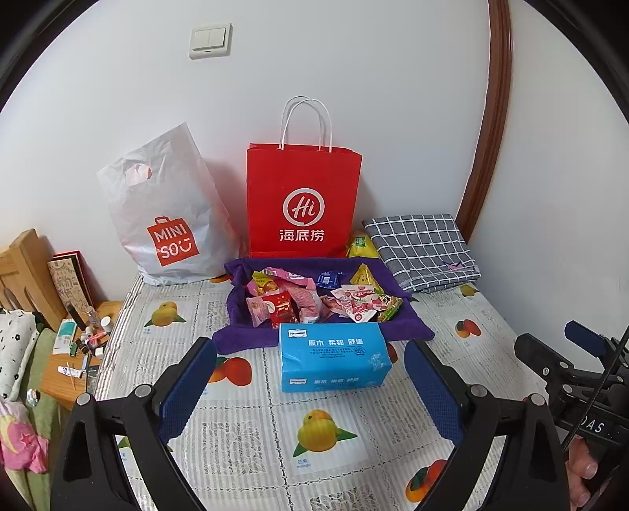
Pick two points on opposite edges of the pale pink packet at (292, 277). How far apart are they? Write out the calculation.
Physical span ≈ 9.5 cm
Edge pixels: (265, 268), (315, 285)
Apparent span = sqrt((315 - 265)^2 + (285 - 268)^2) = 53 px
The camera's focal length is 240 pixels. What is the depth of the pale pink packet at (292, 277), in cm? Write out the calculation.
Distance from the camera = focal length * physical span / apparent span = 240 * 9.5 / 53 = 43.0 cm
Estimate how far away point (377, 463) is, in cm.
23.0
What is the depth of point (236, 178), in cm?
50.6
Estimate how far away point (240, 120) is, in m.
0.426
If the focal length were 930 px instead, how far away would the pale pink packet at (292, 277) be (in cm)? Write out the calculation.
Distance from the camera = focal length * physical span / apparent span = 930 * 9.5 / 53 = 166.7 cm
